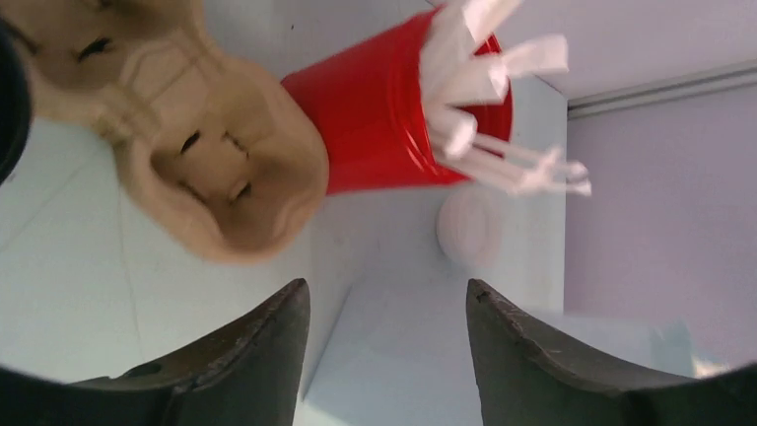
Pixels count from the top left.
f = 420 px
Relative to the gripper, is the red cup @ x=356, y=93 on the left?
yep
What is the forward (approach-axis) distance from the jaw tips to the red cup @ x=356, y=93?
14.8 cm
